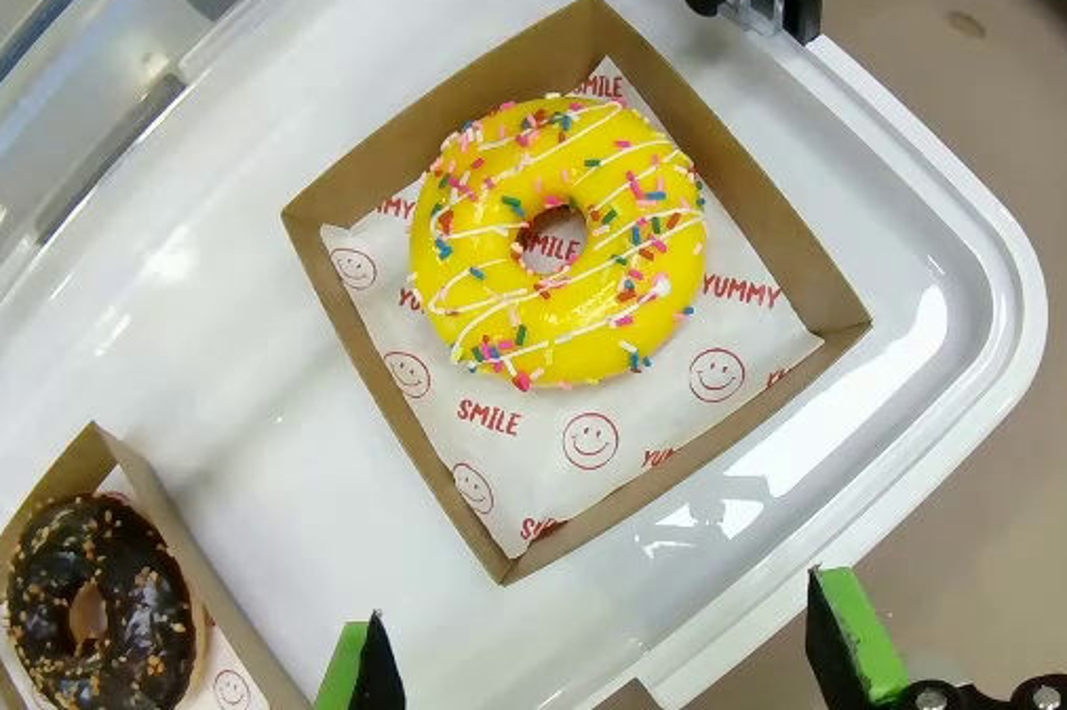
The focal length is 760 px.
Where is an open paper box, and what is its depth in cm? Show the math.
Position in the image: (591, 449)
Endpoints: (432, 92), (696, 468)
Size in the image = sqrt((696 - 432)**2 + (468 - 92)**2) = 459 px
Actual size ~ 14.5 cm
Depth = focal length * actual size / size in the image = 760 * 14.5 / 459 = 24.0 cm
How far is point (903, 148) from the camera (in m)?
0.220
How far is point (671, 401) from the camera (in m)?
0.239
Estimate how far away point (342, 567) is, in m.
0.247
